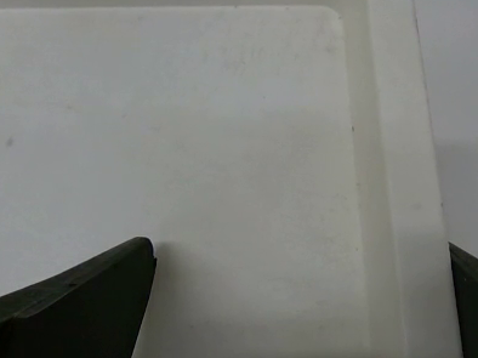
Q1. Tell me the sideways offset of the tray at <393, 84> relative to the end effector. I need it in centimeters.
A1. right by 3.0cm

Q2. How far in front of the end effector tip, along its axis, is the tray at <393, 84> (centimeters)?
A2. 2.8cm

